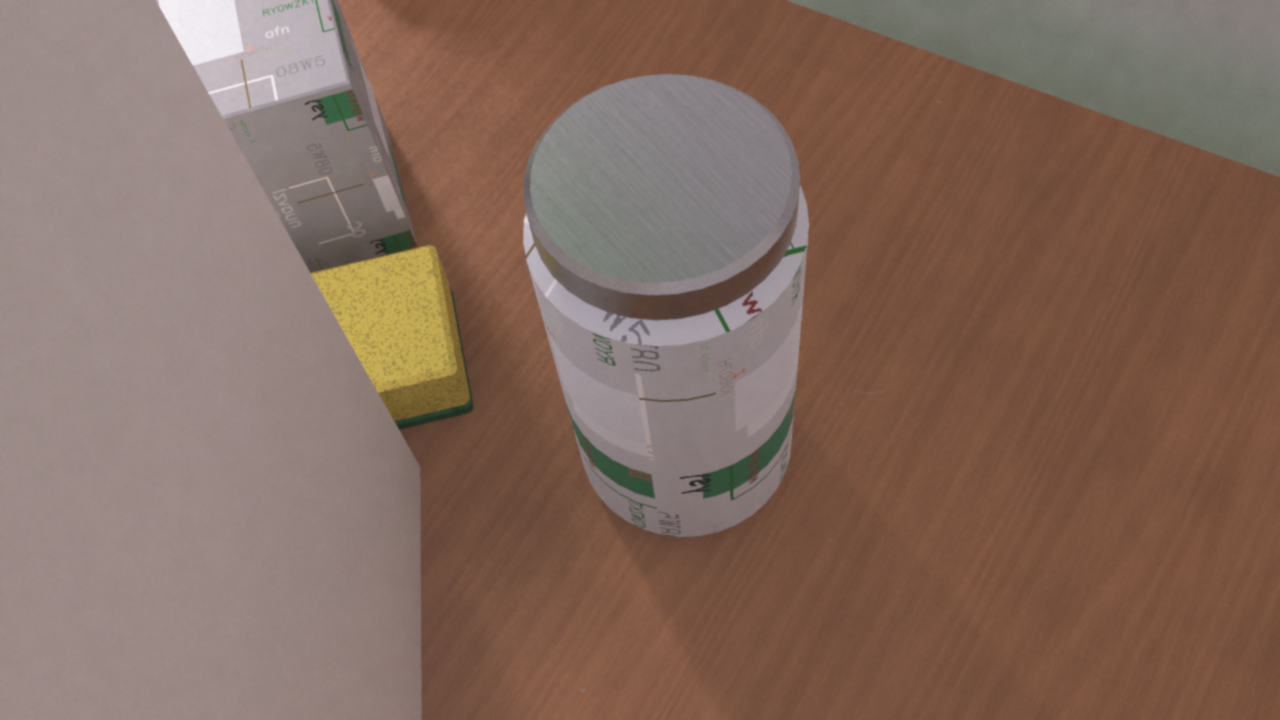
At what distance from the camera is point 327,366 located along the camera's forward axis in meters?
0.32

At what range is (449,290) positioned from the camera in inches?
17.48

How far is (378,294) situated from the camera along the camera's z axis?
420mm

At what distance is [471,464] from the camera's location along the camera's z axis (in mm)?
420

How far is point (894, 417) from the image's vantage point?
1.366 feet

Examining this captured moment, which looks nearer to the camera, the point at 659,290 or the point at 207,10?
the point at 659,290

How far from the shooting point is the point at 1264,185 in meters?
0.45

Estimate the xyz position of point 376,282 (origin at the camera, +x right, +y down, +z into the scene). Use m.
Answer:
(-0.093, -0.027, 0.423)

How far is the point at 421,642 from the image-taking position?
389mm

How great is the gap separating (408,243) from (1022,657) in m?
0.27

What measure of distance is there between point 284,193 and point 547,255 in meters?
0.18

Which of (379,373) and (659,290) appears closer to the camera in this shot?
(659,290)

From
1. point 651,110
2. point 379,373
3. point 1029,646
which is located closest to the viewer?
point 651,110

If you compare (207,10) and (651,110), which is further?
(207,10)

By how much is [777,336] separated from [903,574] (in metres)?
0.12

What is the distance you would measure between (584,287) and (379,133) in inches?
7.95

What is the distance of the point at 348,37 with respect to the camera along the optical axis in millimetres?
439

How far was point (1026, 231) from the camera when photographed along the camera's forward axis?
1.477 feet

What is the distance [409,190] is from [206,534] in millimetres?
277

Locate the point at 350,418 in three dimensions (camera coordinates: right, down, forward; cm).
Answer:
(-8.1, 1.6, 33.6)

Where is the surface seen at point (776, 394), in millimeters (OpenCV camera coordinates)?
(38, 10, 336)

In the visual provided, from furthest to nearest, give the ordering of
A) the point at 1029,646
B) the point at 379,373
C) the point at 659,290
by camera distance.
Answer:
the point at 379,373 > the point at 1029,646 > the point at 659,290

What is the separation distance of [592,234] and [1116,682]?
22.1cm
